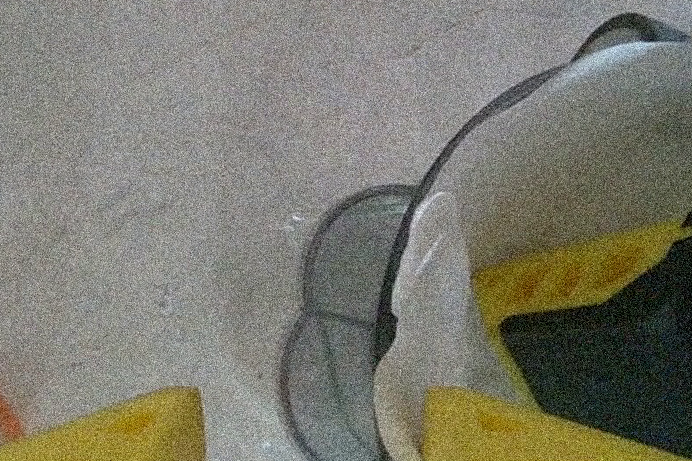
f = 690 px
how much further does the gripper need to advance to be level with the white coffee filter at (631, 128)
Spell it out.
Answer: four centimetres
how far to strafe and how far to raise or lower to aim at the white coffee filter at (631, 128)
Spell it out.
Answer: right by five centimetres, then up by three centimetres
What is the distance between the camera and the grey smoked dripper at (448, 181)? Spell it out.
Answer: ten centimetres
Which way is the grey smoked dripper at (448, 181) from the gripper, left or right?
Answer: right
